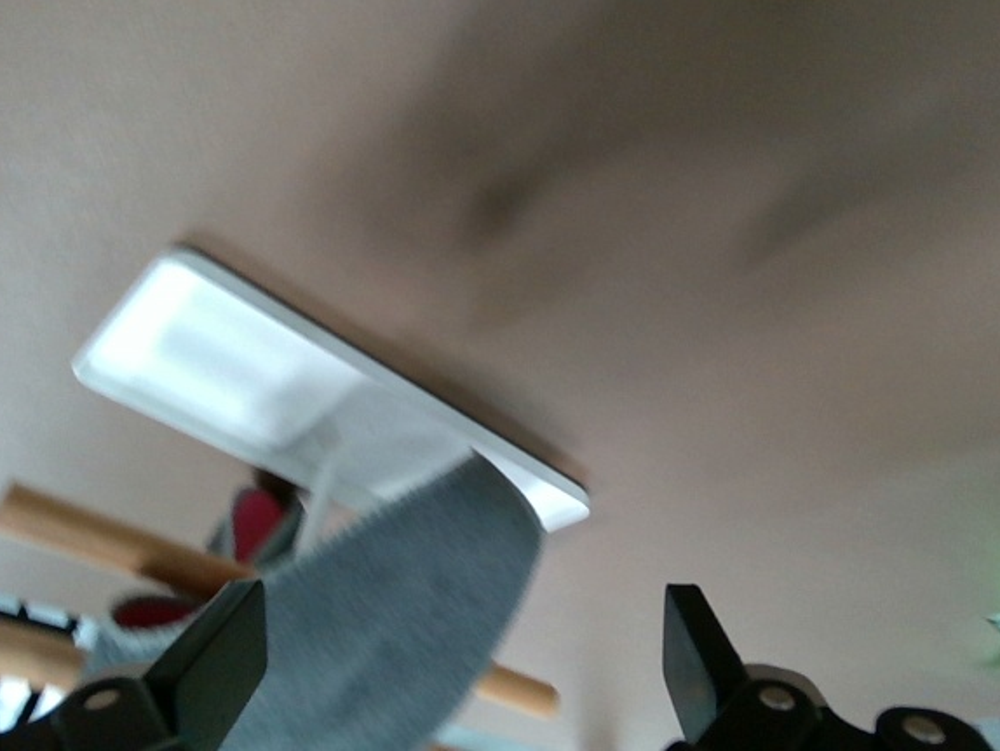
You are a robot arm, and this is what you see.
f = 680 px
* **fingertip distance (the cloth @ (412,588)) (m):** 0.097
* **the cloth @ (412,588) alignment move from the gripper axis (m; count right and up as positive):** [-0.027, -0.038]
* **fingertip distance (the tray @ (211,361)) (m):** 0.191
